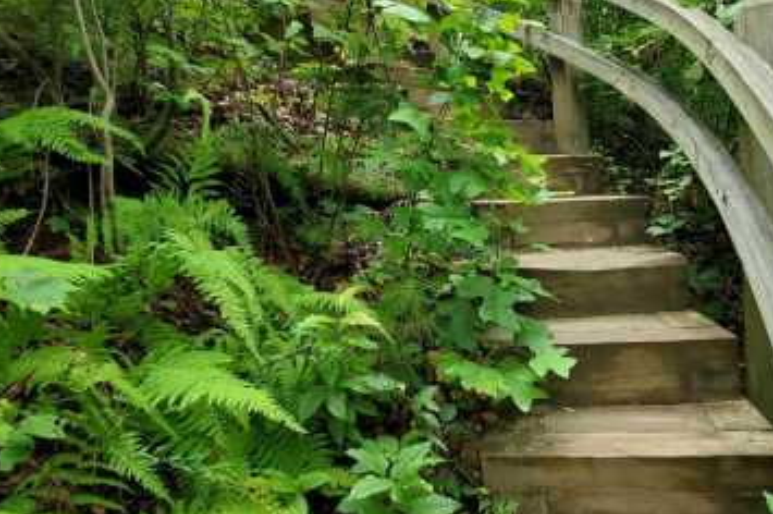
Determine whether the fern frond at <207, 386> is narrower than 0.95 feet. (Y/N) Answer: Y.
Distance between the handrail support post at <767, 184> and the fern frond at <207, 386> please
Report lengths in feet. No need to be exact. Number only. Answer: 5
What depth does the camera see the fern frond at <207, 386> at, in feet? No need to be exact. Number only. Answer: 5
